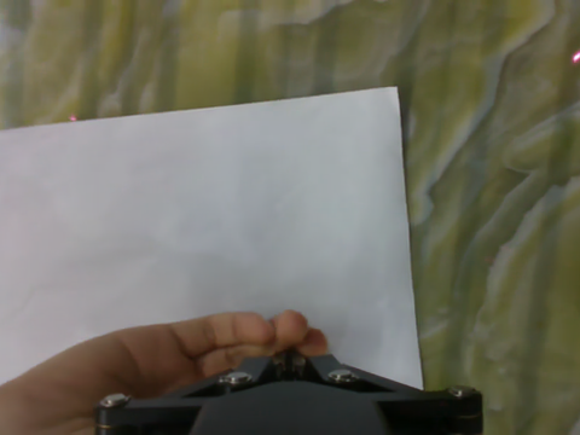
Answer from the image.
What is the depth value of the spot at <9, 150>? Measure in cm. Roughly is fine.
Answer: about 29 cm
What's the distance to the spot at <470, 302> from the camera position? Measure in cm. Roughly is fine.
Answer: about 27 cm
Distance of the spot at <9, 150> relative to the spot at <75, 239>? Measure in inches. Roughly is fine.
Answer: about 2 in
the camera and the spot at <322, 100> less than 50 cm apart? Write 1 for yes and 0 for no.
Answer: 1
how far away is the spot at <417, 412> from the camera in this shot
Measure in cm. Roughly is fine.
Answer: about 12 cm
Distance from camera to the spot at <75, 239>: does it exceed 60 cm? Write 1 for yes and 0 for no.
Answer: 0
